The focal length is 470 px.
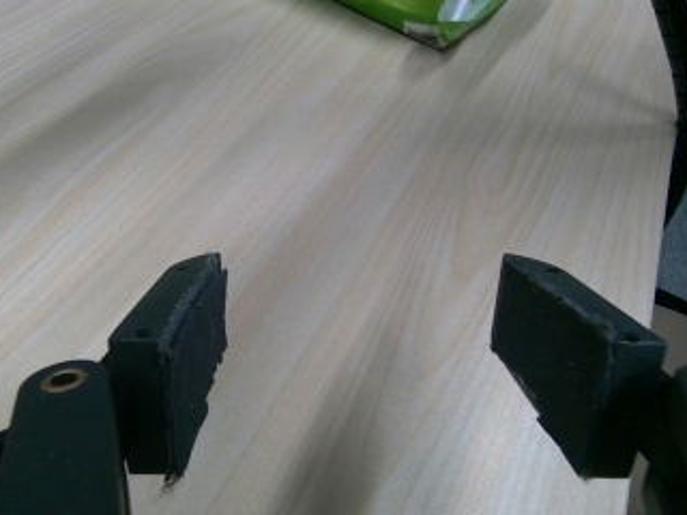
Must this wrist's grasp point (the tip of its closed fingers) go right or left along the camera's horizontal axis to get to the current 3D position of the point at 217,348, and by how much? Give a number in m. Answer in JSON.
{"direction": "left", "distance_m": 0.029}

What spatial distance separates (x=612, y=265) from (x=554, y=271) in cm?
11.7

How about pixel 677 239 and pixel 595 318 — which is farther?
pixel 677 239

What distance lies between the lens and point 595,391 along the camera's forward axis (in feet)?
0.242

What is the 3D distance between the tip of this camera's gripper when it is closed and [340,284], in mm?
61

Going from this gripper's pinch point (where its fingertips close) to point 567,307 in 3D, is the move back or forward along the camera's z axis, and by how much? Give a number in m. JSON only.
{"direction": "back", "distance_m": 0.033}

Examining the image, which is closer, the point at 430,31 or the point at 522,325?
the point at 522,325

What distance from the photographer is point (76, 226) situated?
6.98 inches

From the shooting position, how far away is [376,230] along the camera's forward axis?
7.50 inches

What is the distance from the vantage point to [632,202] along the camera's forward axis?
21.4cm

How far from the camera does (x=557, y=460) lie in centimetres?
14.7

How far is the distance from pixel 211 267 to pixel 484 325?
11.2 centimetres

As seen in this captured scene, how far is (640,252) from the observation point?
19.7 cm

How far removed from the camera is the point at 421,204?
0.659ft

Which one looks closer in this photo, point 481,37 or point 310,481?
point 310,481

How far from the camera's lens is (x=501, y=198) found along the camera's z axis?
8.16 inches

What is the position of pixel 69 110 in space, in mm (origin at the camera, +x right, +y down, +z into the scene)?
(-130, -70, 213)

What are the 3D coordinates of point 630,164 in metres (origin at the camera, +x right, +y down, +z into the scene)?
(0.136, -0.044, 0.228)

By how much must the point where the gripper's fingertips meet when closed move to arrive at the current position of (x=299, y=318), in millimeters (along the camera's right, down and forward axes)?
(-20, 14, 51)

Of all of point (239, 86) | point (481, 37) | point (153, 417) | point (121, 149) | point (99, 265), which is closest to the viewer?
point (153, 417)

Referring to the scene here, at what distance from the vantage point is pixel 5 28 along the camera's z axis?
9.61 inches

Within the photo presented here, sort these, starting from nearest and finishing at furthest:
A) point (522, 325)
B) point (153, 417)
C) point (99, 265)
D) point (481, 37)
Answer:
point (153, 417) < point (522, 325) < point (99, 265) < point (481, 37)

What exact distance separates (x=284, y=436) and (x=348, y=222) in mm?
88

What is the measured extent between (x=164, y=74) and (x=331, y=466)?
0.204m

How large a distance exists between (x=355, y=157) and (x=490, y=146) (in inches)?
2.61

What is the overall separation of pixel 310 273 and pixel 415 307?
41 mm

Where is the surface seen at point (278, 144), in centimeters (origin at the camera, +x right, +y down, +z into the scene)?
(-3.0, -5.2, 21.3)
